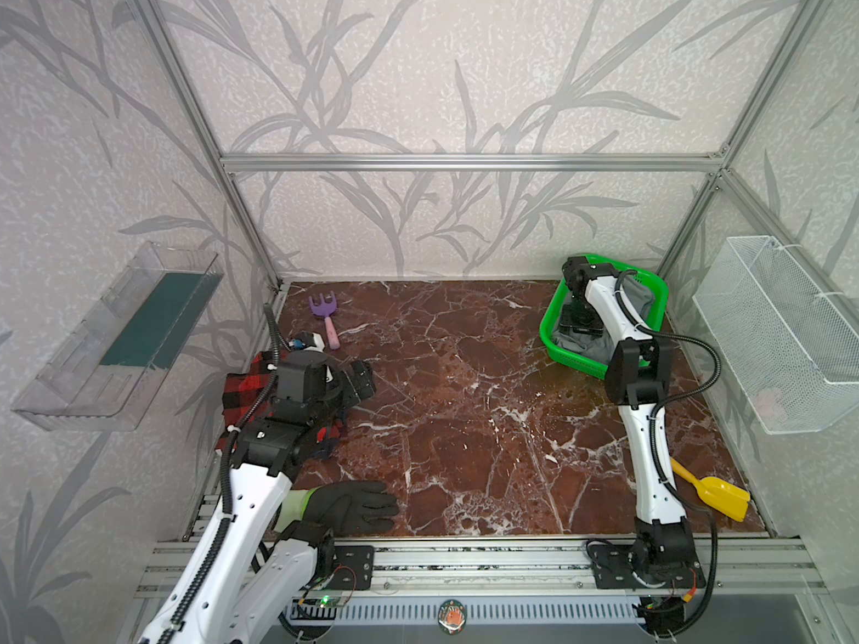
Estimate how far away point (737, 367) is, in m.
0.811
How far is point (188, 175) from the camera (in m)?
0.889
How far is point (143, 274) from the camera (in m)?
0.758
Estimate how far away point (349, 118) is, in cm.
91.4
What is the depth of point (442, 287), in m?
1.242
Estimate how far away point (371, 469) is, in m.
0.881
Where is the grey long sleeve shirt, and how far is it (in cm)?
(637, 292), 109.5 cm
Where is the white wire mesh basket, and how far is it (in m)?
(811, 369), 0.621 m
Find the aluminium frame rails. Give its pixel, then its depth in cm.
(434, 568), 76.7 cm
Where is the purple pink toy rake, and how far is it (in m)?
(325, 308), 1.170 m
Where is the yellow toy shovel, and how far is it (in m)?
(723, 497), 0.835 m
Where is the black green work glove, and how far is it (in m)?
(310, 514), 0.814 m
